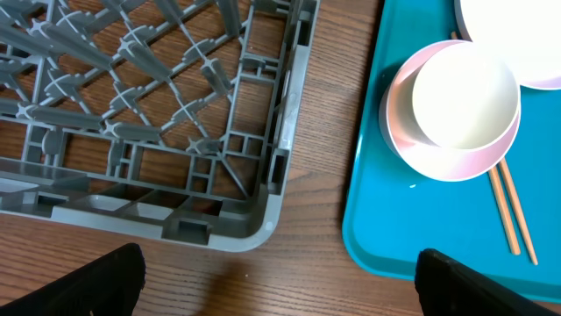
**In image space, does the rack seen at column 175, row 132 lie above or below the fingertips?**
Above.

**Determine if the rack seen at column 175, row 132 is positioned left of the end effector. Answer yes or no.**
Yes.

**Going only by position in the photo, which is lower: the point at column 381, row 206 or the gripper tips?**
The gripper tips.

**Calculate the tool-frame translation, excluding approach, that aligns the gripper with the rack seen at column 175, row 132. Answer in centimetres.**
left 10.1, down 2.5

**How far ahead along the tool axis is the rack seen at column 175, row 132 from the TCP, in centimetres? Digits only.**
18.6

